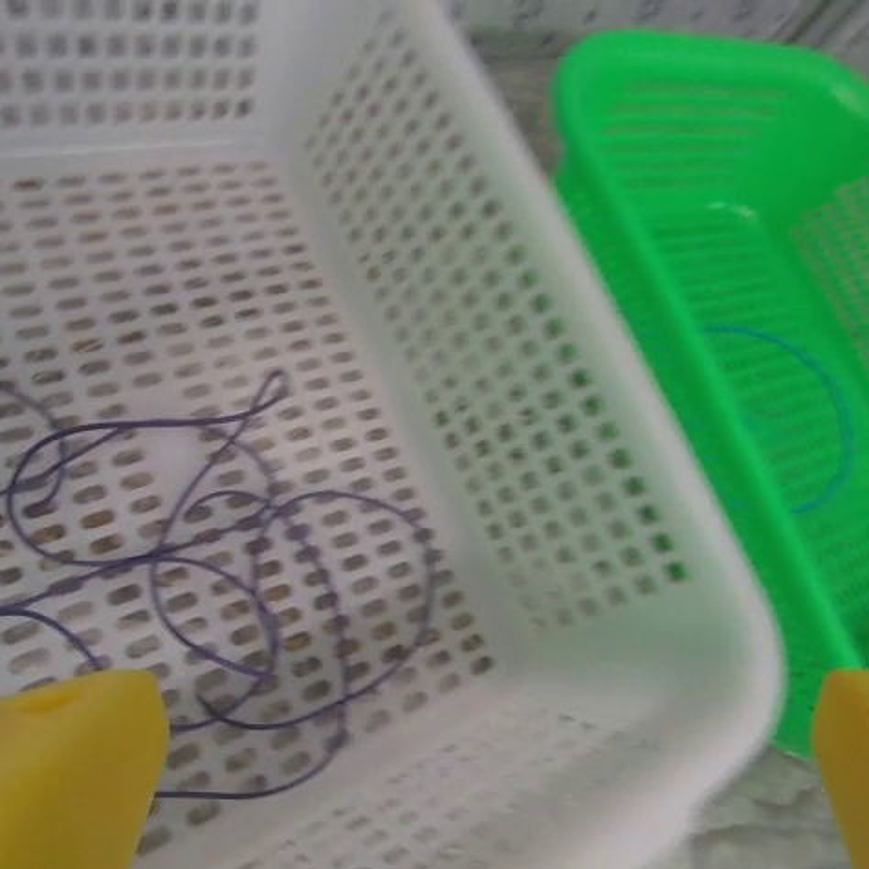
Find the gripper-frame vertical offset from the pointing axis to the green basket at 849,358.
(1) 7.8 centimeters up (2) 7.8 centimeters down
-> 2
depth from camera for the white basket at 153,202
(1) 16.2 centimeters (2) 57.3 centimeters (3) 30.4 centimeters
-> 3
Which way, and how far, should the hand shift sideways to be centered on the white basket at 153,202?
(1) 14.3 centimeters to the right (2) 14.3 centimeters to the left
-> 2
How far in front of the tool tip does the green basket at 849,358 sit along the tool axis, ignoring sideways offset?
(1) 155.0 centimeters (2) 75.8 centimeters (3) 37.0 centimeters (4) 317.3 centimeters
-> 3
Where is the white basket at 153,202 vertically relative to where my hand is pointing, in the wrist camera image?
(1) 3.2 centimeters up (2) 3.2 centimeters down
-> 1
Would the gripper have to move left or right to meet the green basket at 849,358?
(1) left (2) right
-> 2
